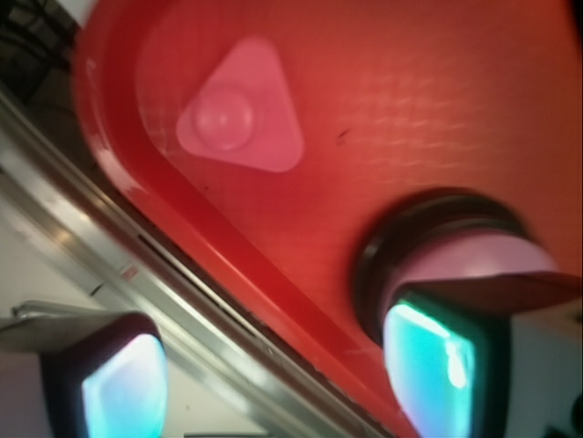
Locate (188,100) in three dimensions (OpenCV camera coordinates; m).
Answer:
(-0.036, -0.050, 0.122)

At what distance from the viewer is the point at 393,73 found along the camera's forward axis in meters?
0.121

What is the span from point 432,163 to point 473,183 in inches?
0.90

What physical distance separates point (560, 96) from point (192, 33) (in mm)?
167

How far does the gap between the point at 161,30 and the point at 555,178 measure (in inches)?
7.53

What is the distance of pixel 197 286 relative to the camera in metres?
0.134

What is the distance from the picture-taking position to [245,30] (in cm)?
11.6

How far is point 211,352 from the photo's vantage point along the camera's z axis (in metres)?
0.140

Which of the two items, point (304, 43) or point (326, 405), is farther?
point (326, 405)

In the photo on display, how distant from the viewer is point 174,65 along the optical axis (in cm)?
11.8

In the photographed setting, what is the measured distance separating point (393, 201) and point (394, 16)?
0.077 m

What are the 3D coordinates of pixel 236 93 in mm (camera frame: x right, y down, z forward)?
(-16, -52, 118)

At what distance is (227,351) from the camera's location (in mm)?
142

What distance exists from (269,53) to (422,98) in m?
0.067

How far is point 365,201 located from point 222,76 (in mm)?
81

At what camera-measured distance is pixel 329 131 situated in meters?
0.128

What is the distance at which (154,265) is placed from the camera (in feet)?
0.420

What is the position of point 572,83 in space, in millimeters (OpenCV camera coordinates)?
(139, -66, 122)

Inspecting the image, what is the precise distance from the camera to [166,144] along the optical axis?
12.7 cm
